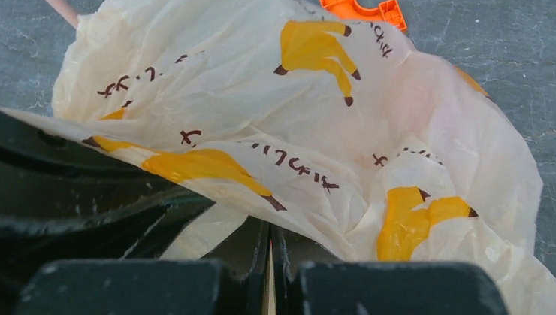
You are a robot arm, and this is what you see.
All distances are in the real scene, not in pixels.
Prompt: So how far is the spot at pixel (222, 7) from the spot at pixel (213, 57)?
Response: 38 millimeters

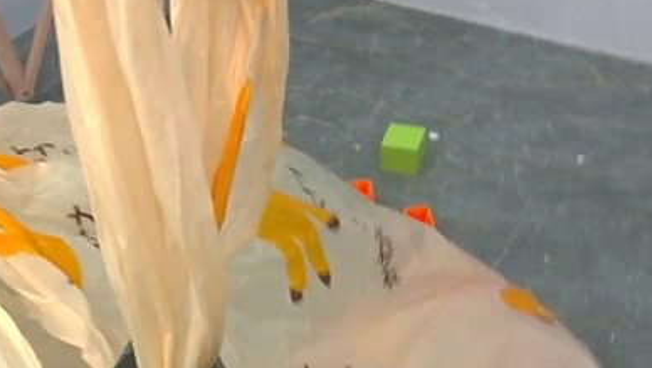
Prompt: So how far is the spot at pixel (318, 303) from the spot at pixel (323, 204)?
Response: 54 millimeters

